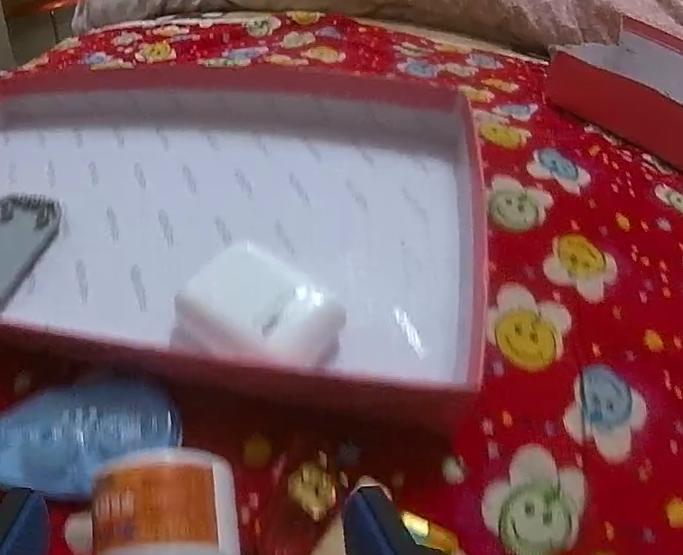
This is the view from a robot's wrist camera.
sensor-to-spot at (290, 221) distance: 9.6 inches
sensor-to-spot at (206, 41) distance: 20.0 inches
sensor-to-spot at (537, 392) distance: 7.8 inches
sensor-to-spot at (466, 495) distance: 6.7 inches
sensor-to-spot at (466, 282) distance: 8.5 inches
